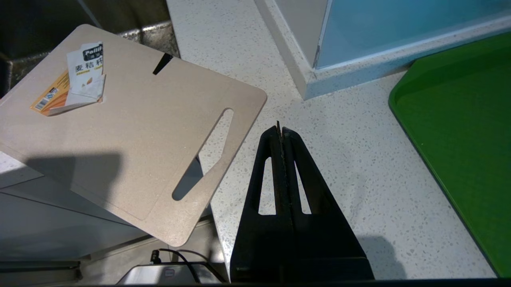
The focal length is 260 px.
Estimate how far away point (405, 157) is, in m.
0.33
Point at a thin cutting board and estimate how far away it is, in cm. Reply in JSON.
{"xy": [116, 148], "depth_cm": 35.6}
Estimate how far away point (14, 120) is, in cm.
38.1
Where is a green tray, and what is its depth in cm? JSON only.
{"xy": [449, 101], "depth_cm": 37.0}
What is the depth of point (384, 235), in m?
0.29
